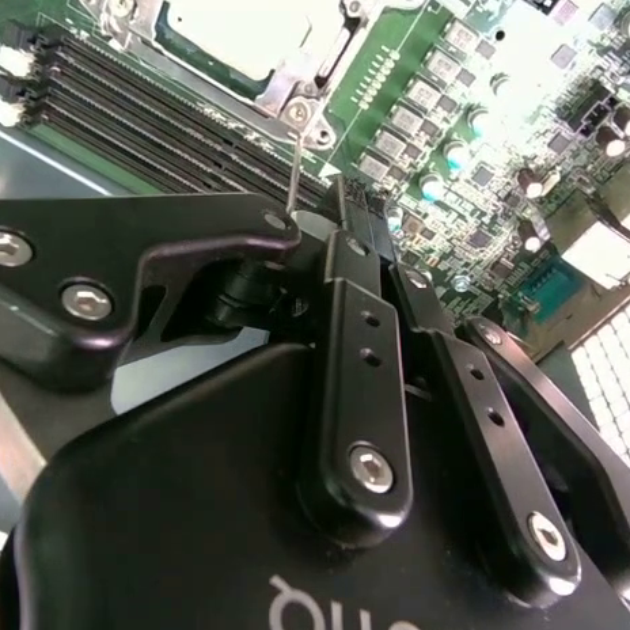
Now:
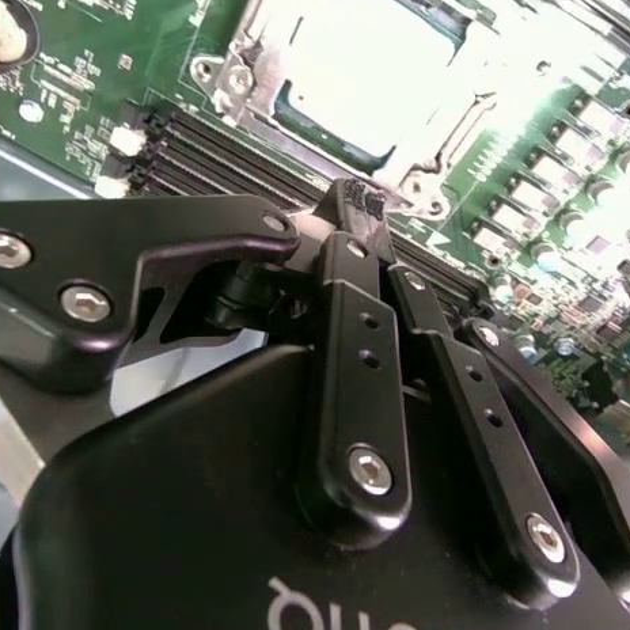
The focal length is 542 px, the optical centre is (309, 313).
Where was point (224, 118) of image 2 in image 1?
[111, 42]
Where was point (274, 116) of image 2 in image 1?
[157, 39]
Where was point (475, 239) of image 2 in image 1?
[363, 169]
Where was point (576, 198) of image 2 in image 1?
[456, 127]
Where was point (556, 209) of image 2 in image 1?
[438, 139]
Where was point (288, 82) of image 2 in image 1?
[166, 3]
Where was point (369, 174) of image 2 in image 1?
[253, 99]
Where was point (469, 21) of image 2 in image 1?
out of view
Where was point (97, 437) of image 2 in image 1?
on the gripper
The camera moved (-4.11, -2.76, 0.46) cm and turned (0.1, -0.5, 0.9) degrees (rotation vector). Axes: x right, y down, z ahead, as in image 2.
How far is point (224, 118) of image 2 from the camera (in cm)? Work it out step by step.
Same point in image 1: (111, 42)
Lens distortion: small
Without the rotation = (111, 42) rotated by (-0.1, 0.5, -0.9) degrees = (112, 47)
Shift in x = 112 - 224 = -112 px
Pixels from centre = 112 - 309 = -197 px
Depth = (focal length * move right - pixels from centre * move ahead) / shift = (542 * (-4.11) - (-197) * 0.46) / (-112) = (-2227.62 - (-90.62)) / (-112) = -2137 / (-112) = 19.1 cm
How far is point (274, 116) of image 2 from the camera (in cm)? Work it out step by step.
Same point in image 1: (157, 39)
Lens distortion: small
Without the rotation = (157, 39) rotated by (-0.1, 0.5, -0.9) degrees = (158, 43)
Shift in x = 158 - 274 = -116 px
Pixels from centre = 158 - 309 = -151 px
Depth = (focal length * move right - pixels from centre * move ahead) / shift = (542 * (-4.11) - (-151) * 0.46) / (-116) = (-2227.62 - (-69.46)) / (-116) = -2158.16 / (-116) = 18.6 cm
